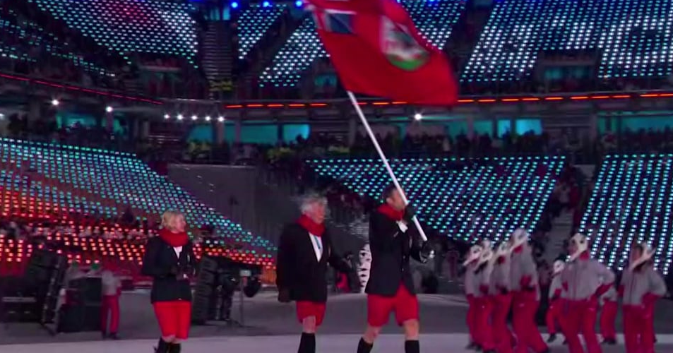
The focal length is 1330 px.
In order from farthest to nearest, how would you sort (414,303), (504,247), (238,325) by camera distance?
(238,325) > (504,247) > (414,303)

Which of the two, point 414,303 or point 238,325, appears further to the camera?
point 238,325

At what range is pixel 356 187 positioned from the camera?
41.7 metres

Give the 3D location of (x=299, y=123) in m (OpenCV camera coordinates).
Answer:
(-1.43, -2.05, 51.76)

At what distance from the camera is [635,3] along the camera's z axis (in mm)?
51477

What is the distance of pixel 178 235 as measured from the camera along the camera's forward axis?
41.3 feet

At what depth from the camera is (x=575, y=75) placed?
1902 inches

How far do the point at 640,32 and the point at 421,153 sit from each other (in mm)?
11398

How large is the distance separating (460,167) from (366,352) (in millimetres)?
30646

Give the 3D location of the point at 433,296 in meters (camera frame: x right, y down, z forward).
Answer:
(2.30, 2.84, 31.53)

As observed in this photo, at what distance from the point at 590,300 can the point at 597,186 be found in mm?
24889

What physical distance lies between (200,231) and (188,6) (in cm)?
2025

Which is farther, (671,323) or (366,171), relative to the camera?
(366,171)

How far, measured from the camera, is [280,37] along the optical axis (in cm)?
5376

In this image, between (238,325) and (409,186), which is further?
(409,186)

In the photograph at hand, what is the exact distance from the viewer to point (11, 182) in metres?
37.3

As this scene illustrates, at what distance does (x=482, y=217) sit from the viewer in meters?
38.5

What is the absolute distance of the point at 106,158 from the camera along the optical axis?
41.7m

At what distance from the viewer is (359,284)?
32.1 metres

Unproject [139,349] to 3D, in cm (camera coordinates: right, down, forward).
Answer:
(-273, 240, 1855)

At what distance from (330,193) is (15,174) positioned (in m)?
9.14

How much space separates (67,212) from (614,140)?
17470mm

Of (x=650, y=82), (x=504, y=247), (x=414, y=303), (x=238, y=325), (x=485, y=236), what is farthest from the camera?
(x=650, y=82)
